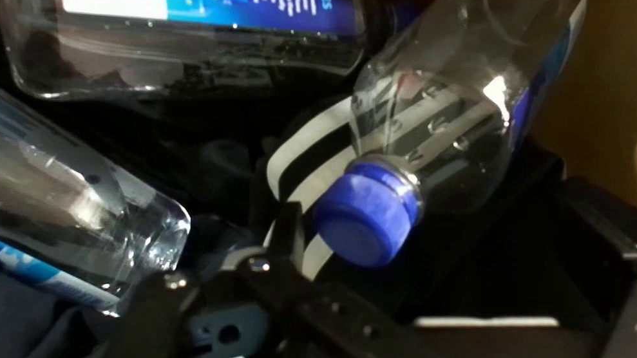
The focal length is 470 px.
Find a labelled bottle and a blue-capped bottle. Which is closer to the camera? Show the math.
Labelled bottle: pixel (40, 207), depth ≈ 20.1 cm
Blue-capped bottle: pixel (449, 93), depth ≈ 16.2 cm
Depths: 16.2 < 20.1
Closer: blue-capped bottle
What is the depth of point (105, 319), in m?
0.22
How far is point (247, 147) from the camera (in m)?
0.22
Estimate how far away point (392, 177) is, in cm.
15.3
